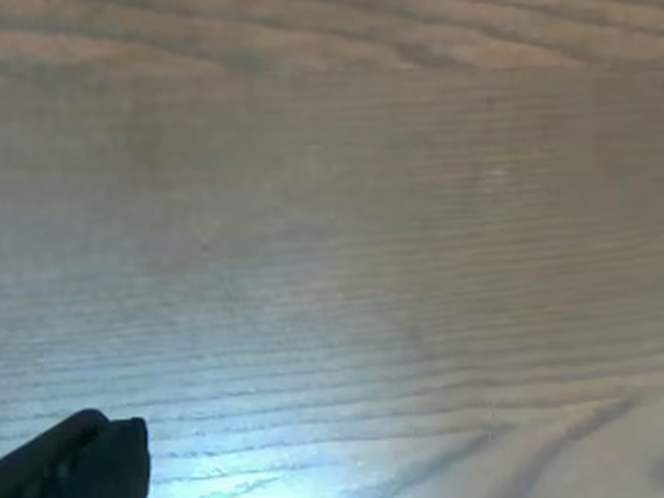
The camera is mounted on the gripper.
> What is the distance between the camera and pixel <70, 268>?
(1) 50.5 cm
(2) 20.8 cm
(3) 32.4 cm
3
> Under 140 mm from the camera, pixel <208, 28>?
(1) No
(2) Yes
1
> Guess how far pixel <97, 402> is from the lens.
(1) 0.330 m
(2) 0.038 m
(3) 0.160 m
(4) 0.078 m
1
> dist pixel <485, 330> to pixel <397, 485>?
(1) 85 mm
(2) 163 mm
1
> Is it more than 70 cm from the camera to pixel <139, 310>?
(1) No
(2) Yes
1
